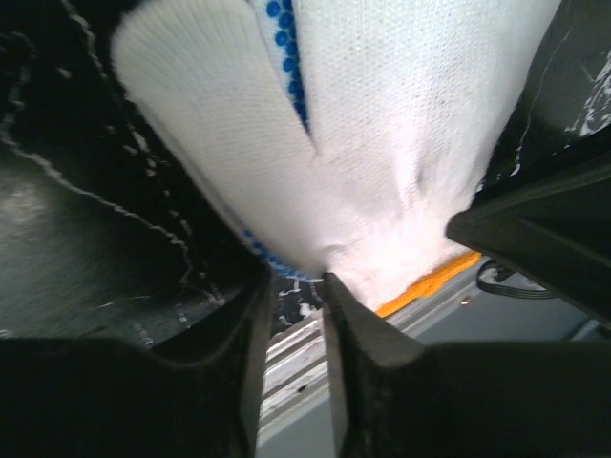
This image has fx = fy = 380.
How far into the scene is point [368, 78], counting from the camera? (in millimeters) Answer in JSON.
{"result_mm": 112}
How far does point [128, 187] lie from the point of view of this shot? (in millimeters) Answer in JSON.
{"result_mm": 103}
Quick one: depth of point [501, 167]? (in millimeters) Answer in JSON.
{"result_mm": 201}
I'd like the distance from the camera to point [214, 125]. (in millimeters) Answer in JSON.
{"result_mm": 100}
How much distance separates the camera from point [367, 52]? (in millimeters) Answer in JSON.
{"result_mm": 106}
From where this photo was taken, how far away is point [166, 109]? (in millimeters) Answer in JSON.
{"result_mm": 92}
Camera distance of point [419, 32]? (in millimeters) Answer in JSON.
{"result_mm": 110}
